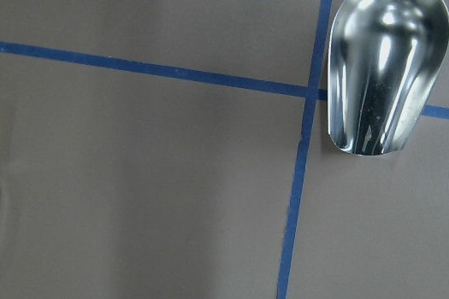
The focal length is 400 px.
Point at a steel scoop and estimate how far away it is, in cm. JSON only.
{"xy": [391, 29], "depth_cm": 32.4}
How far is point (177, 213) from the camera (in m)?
0.363
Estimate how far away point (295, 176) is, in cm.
36.2
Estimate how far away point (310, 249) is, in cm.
36.3
